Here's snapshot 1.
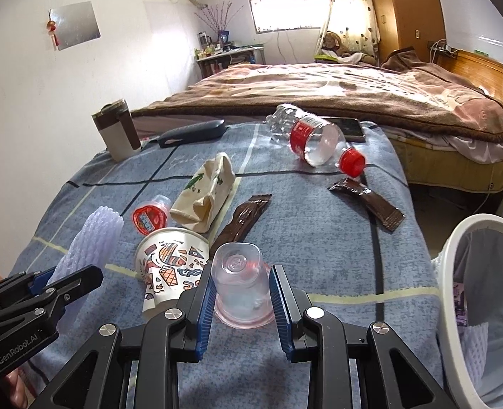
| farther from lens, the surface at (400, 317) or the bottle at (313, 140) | the bottle at (313, 140) |
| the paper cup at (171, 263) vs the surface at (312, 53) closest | the paper cup at (171, 263) |
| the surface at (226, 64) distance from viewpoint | 2224 millimetres |
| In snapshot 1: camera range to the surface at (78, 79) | 929 millimetres |
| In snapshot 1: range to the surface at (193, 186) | 249 millimetres |
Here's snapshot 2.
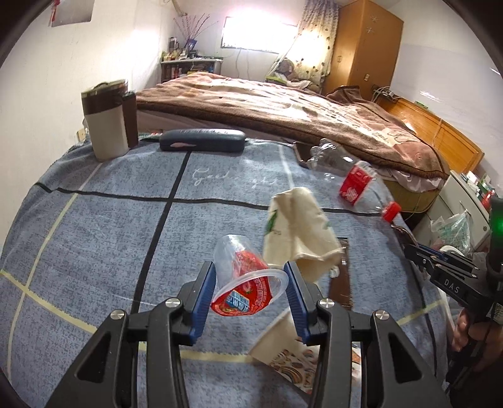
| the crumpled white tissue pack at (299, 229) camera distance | 179 millimetres |
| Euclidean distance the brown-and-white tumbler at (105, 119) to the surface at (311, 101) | 1437 millimetres |
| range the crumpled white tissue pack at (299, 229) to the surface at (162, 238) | 132 millimetres |
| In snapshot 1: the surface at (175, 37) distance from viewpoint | 1752 millimetres |
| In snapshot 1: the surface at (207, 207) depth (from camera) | 200 millimetres |
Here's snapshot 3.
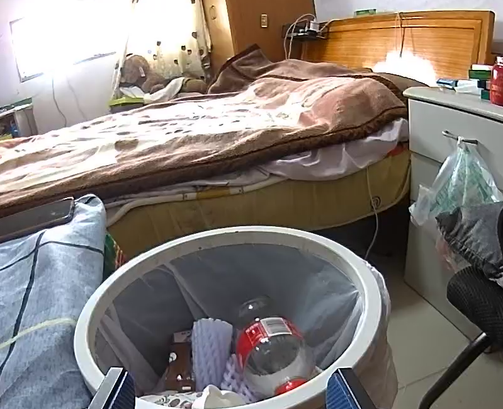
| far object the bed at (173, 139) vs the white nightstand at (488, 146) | the bed |
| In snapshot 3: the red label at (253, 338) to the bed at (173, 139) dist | 921 millimetres |
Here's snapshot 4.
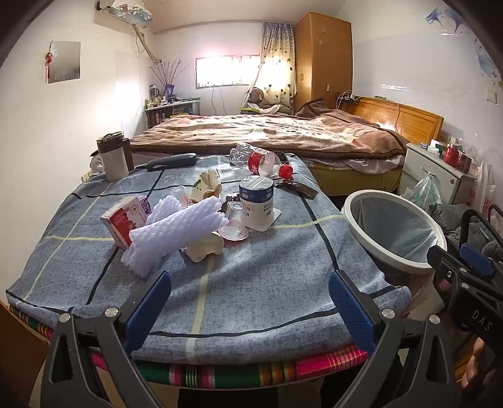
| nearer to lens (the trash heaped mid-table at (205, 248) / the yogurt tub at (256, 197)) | the trash heaped mid-table |
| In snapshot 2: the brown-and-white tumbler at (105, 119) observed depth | 207 millimetres |
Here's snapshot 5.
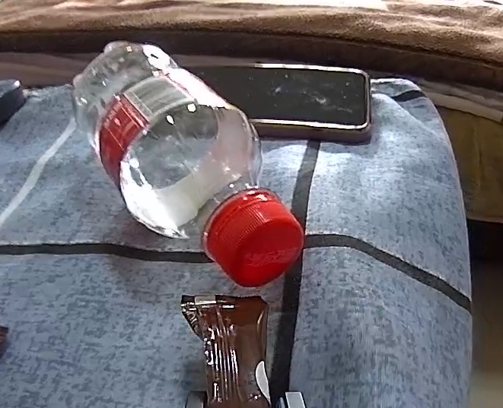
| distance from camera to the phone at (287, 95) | 286 millimetres |
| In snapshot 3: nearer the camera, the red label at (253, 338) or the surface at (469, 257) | the red label at (253, 338) |
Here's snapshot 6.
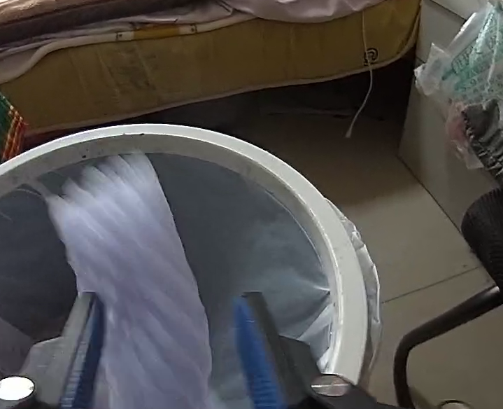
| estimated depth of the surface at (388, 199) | 922 millimetres |
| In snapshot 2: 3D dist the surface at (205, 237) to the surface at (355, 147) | 712 millimetres |
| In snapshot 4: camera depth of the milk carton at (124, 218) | 206 millimetres |
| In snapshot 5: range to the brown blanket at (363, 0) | 767 millimetres |
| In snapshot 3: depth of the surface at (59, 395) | 216 millimetres |
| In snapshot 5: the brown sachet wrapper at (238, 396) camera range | 107 millimetres |
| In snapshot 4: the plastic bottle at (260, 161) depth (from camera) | 400 millimetres |
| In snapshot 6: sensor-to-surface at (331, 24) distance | 758 millimetres |
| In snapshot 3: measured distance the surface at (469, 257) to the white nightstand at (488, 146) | 357 millimetres |
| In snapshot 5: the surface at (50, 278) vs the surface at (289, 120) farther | the surface at (289, 120) |
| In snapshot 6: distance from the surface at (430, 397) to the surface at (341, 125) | 694 millimetres |
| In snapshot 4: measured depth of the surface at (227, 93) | 2469 millimetres |
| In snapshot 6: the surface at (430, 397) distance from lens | 617 millimetres |
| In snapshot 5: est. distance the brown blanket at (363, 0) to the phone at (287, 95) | 594 millimetres |
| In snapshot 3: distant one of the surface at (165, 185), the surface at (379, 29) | the surface at (379, 29) |
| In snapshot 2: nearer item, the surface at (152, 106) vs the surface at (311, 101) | the surface at (152, 106) |
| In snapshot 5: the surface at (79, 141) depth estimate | 277 millimetres |
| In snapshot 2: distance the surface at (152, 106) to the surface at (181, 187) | 484 millimetres |
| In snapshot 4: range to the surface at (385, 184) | 886 millimetres |
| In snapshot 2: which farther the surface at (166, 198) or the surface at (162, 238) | the surface at (166, 198) |
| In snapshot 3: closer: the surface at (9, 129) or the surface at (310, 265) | the surface at (310, 265) |
